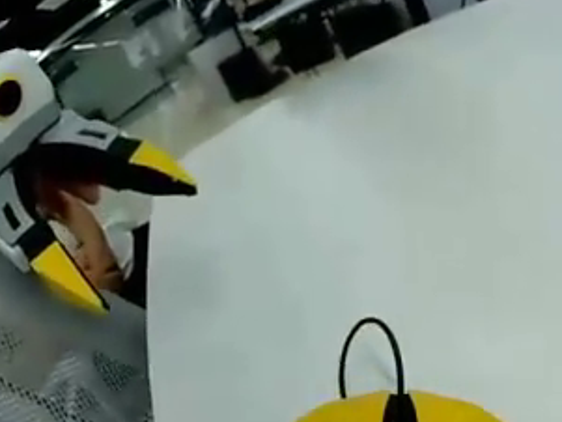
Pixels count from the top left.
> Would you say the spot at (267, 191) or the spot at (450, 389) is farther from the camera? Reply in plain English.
The spot at (267, 191) is further away.
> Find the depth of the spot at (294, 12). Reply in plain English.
Roughly 21.2 inches.
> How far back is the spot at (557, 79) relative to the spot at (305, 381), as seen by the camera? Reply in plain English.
The spot at (557, 79) is 3.3 inches farther back.
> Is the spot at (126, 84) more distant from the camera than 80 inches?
yep
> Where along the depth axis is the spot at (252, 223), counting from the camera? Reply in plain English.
Roughly 11.4 inches from the viewpoint.
